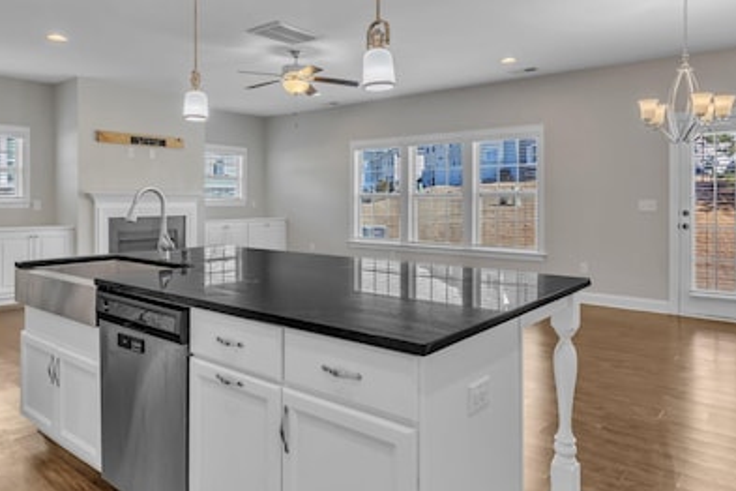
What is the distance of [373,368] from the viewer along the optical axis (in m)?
1.40

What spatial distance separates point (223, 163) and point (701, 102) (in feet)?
23.1

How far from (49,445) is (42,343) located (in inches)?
22.2

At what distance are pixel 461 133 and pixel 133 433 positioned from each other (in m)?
6.12

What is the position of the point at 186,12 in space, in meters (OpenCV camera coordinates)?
(-1.44, -1.86, 4.36)

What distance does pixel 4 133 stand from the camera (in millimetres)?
6651

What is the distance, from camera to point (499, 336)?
5.42 ft

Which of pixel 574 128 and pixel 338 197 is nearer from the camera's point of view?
pixel 574 128

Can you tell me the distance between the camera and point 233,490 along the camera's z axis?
5.90ft

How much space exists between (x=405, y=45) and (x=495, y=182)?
2559 mm

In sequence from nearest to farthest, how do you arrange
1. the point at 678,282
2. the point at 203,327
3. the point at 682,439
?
the point at 203,327 < the point at 682,439 < the point at 678,282

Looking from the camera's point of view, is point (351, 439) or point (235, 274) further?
point (235, 274)

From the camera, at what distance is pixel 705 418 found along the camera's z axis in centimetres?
319

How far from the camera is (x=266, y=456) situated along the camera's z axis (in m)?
1.68

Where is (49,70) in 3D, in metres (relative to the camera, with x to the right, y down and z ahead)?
(-3.62, -1.99, 6.24)

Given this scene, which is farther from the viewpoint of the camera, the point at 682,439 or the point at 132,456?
the point at 682,439

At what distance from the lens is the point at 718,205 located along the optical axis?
18.5 ft

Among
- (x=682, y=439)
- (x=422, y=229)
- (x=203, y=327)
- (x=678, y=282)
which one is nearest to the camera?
(x=203, y=327)

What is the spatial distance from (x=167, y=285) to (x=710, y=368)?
3.84m

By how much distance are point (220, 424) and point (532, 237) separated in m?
5.79

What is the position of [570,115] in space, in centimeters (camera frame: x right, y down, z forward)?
(235, -152, 650)

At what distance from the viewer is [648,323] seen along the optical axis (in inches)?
218

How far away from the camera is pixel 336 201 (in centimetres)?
896
